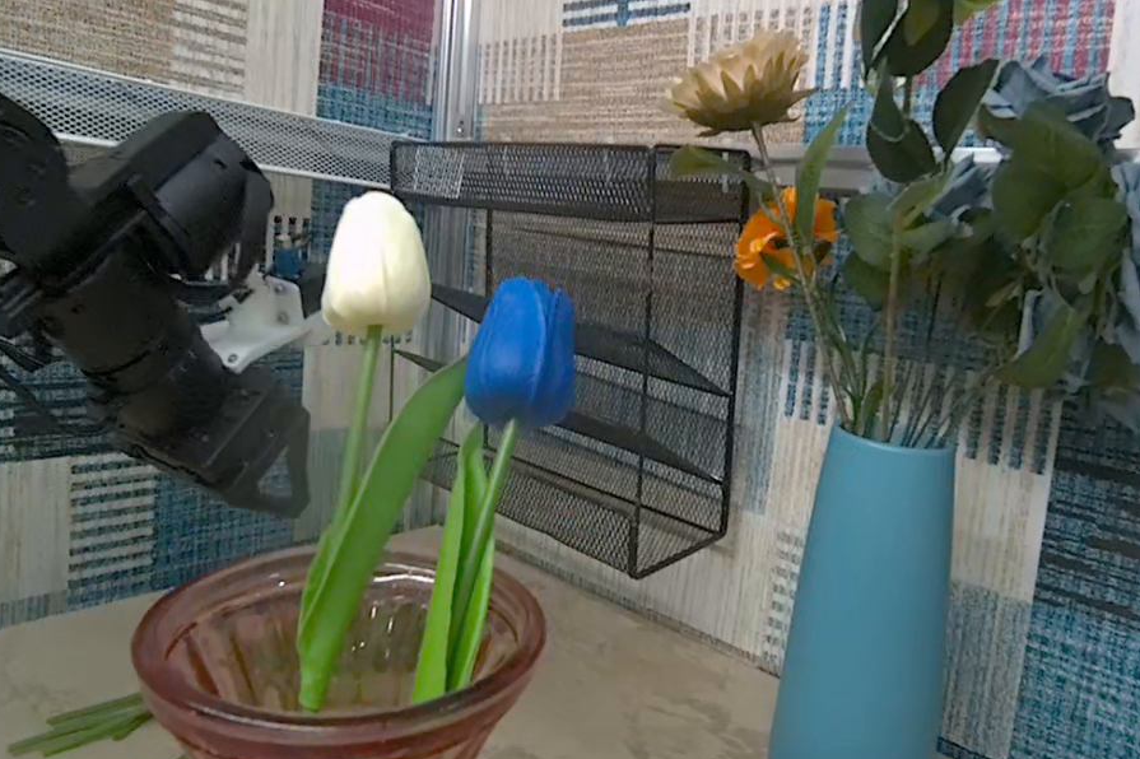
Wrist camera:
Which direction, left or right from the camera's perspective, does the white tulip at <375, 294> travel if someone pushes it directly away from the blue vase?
left
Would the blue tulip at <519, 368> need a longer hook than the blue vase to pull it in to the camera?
no
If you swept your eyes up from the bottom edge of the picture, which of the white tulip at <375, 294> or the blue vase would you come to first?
the blue vase
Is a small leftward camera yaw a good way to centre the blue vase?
no
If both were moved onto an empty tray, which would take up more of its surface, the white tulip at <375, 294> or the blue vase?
the blue vase
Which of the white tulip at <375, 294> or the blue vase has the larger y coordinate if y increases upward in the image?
the white tulip
